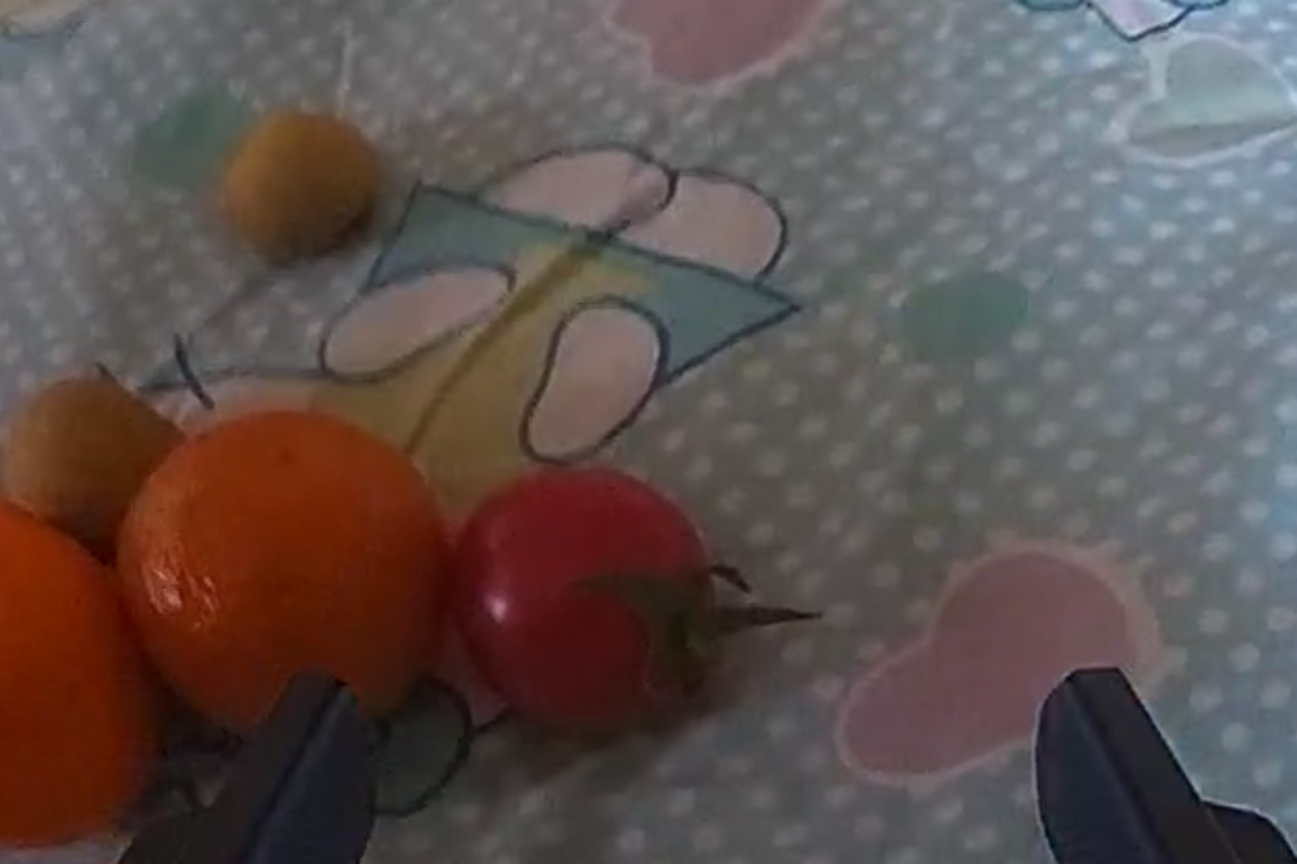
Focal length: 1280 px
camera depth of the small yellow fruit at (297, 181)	18 cm.
